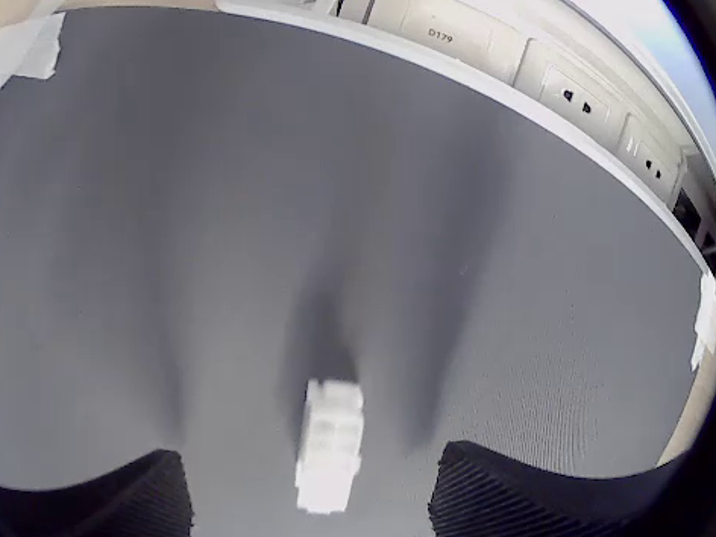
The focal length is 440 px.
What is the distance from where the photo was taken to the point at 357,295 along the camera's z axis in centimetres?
9.6

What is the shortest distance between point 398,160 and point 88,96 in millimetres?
90

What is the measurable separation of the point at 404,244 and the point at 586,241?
55mm

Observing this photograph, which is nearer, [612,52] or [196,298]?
[196,298]

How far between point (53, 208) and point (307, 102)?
76 millimetres

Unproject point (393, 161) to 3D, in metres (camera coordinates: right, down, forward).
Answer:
(0.008, -0.025, 0.098)

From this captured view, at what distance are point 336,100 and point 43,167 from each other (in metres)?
0.088

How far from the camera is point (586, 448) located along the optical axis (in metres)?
0.102

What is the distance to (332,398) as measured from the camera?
0.075m

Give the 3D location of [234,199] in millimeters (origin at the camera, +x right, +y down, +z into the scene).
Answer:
(-28, -15, 94)

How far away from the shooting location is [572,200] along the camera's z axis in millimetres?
102

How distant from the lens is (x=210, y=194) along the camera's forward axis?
0.307ft

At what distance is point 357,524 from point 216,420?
4.8cm

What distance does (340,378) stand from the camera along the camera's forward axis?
3.73 inches

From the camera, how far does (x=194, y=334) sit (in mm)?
92

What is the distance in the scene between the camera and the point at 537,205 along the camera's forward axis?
0.331 ft

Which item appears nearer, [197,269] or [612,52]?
[197,269]

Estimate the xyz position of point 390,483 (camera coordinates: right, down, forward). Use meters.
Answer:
(0.010, 0.056, 0.095)

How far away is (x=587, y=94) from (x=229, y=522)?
23.2 centimetres

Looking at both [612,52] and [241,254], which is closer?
[241,254]

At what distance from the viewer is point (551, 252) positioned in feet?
0.331
